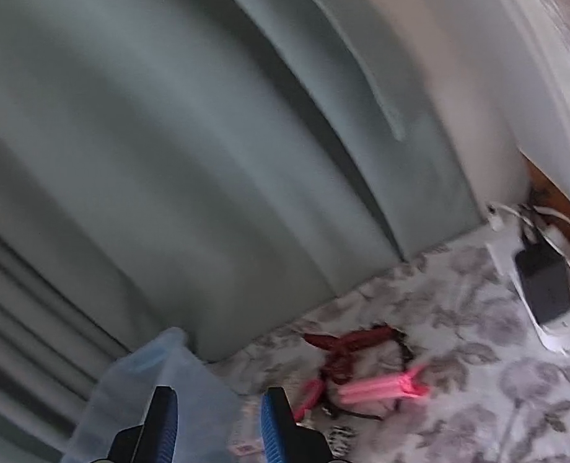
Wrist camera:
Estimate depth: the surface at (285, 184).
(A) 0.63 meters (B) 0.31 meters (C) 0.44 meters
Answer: C
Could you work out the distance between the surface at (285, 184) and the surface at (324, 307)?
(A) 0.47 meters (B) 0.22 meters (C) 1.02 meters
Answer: B
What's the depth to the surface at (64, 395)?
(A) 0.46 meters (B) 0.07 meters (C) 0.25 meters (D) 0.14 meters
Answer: A
